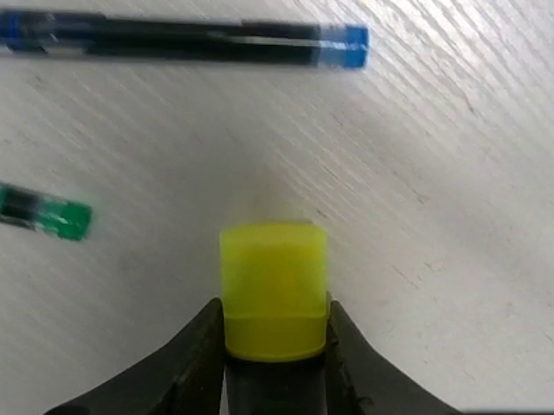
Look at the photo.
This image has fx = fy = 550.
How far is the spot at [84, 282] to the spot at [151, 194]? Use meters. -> about 0.031 meters
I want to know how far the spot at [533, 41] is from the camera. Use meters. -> about 0.129 meters
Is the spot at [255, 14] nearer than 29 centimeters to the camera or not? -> yes
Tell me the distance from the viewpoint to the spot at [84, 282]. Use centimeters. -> about 14.7 centimeters
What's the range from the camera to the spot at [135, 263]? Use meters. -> about 0.145 meters
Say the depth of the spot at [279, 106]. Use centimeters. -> about 13.4 centimeters
